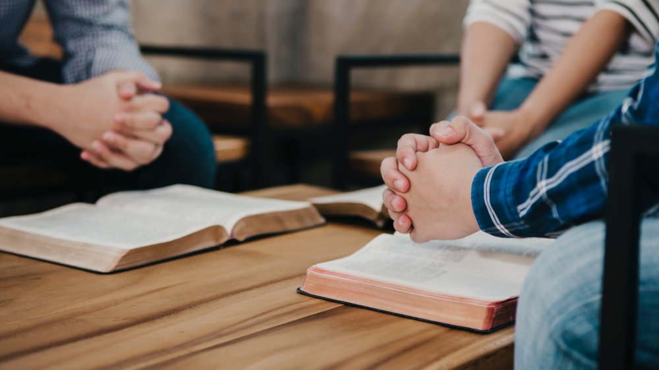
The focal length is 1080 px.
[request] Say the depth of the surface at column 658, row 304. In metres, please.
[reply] 0.936 metres
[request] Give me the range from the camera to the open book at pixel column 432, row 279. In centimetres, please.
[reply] 115.9 centimetres
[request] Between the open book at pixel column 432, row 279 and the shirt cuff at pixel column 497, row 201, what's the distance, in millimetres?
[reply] 127 millimetres
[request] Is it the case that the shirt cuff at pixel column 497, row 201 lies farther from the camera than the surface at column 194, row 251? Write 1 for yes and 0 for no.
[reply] 0
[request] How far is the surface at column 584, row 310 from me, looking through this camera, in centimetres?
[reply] 93.6 centimetres
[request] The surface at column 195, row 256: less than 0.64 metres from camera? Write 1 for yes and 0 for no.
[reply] 0
